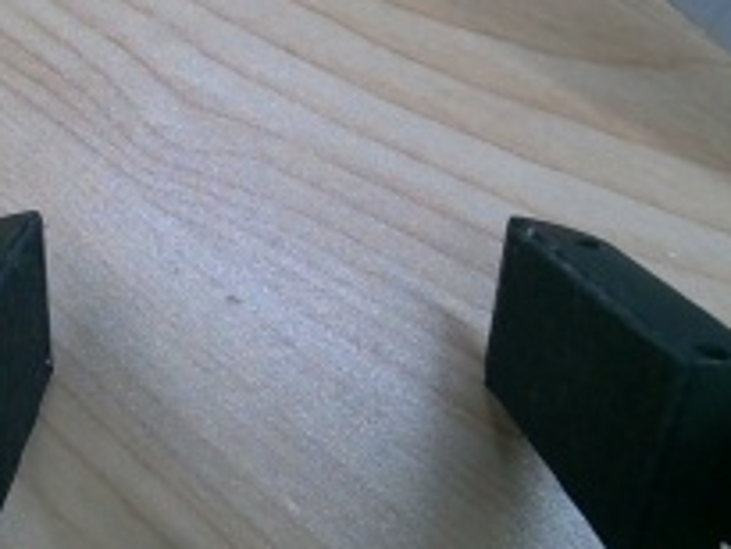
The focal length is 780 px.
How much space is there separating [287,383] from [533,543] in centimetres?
3.6

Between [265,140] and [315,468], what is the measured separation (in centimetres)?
5.2

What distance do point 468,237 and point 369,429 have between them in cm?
3.4

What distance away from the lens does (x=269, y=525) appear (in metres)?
0.097

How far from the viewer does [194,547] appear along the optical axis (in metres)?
0.094

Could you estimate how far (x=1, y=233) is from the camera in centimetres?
8.0

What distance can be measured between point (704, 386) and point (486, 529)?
0.133ft

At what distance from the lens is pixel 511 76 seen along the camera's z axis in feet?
0.452

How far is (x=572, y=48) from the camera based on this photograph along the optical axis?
143 millimetres

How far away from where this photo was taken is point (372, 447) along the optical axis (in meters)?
0.104

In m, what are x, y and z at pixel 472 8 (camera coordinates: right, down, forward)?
(0.018, -0.048, 0.144)

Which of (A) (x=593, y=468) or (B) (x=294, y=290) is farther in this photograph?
(B) (x=294, y=290)

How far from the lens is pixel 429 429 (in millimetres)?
106

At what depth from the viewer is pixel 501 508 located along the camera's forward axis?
104 millimetres

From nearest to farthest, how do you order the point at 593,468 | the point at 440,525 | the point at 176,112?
the point at 593,468
the point at 440,525
the point at 176,112

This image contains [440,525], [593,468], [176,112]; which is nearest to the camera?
[593,468]

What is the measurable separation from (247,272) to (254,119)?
1.11 inches

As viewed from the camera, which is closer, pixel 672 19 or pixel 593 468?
pixel 593 468

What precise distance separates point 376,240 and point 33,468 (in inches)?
2.28

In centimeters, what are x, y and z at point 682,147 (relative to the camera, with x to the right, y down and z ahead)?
(5.0, -2.1, 13.6)

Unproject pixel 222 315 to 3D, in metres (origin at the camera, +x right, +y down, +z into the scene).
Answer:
(-0.020, 0.006, 0.108)

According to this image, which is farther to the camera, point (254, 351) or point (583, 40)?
point (583, 40)

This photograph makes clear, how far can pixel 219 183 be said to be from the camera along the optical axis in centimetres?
11.8
